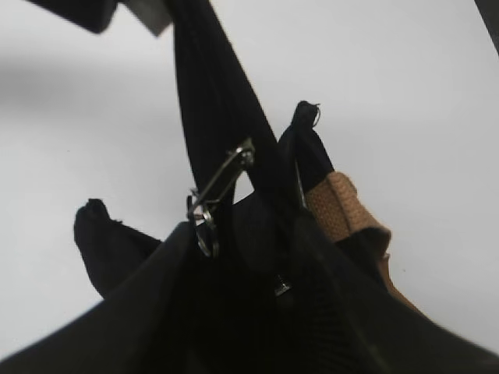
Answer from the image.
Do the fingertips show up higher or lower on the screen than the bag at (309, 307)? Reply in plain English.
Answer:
The fingertips are higher in the photo.
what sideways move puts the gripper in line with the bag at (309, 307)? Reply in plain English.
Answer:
Best guess: 1.6 centimeters right.
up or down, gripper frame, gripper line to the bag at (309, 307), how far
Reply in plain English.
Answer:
0.1 centimeters down in the wrist view.
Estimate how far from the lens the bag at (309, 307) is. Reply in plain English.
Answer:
The depth is 10.1 centimeters.
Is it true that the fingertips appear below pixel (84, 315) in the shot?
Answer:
No.
